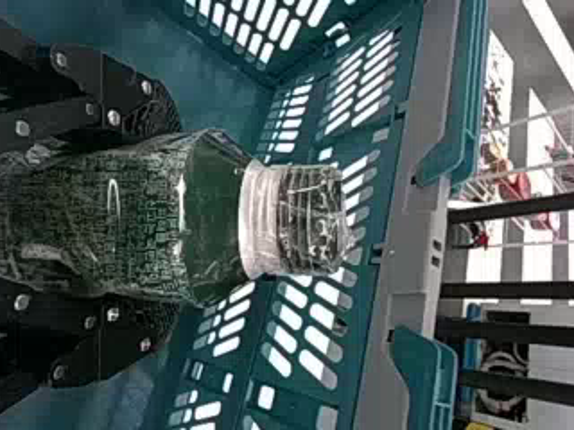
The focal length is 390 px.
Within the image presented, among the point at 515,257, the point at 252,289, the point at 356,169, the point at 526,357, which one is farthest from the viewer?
the point at 515,257

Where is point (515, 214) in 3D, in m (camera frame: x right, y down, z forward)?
(0.857, -0.003, 1.385)

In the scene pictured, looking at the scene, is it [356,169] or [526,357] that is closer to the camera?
[356,169]

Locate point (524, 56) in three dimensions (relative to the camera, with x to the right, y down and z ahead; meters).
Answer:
(2.055, -1.377, 3.172)

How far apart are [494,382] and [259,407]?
1.294 metres

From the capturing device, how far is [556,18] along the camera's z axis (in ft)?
12.621

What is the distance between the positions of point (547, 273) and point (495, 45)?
179.4 centimetres

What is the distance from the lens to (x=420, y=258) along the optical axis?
0.182m

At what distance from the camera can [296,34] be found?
353 mm

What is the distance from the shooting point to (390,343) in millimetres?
187

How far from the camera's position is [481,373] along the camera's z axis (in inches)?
50.53

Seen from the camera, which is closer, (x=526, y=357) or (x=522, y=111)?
(x=526, y=357)

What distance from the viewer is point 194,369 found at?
31.8 cm

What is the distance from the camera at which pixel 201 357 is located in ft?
1.008

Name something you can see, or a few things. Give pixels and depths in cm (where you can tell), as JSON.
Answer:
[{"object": "dark-labelled bottle", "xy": [115, 215]}, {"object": "teal crate", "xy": [366, 258], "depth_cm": 21.0}]

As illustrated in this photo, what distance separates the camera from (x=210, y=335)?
31.0cm

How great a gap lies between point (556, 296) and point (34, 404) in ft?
4.553

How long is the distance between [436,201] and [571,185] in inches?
66.91
